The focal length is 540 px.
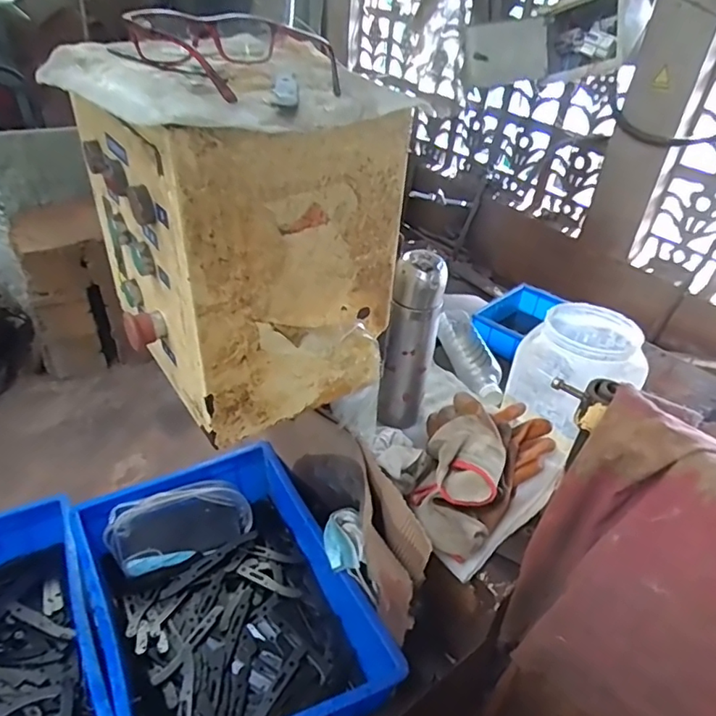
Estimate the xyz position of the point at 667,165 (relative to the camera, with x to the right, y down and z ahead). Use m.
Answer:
(1.281, -0.795, 2.227)

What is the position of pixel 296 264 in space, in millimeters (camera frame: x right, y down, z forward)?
(-51, -78, 452)

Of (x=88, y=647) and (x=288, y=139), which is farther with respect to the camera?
(x=88, y=647)

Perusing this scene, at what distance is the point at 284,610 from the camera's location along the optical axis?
741mm

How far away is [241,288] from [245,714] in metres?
0.529

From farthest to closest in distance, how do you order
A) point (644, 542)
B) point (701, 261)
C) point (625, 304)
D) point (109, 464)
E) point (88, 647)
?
point (625, 304)
point (701, 261)
point (109, 464)
point (88, 647)
point (644, 542)

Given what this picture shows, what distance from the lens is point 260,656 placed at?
69.6cm

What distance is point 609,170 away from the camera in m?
2.461

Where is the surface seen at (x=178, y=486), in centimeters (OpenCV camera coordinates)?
(-27.0, 19.4, 81.2)

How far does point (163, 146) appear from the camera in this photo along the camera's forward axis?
352 mm

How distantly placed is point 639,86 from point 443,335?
2015 mm

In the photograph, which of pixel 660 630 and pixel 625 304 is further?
pixel 625 304

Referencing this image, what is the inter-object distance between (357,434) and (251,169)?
1.119ft

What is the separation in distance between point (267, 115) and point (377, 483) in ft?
1.235

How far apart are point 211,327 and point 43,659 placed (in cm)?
53.9

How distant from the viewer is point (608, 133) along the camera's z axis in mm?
2515

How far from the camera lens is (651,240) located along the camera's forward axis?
2.378 metres

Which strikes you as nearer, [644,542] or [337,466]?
[644,542]

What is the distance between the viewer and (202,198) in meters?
0.373

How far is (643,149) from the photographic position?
7.601 feet

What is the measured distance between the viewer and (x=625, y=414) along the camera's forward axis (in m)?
0.471

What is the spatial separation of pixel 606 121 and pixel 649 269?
0.723 meters

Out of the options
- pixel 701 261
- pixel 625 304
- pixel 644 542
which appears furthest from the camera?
pixel 625 304
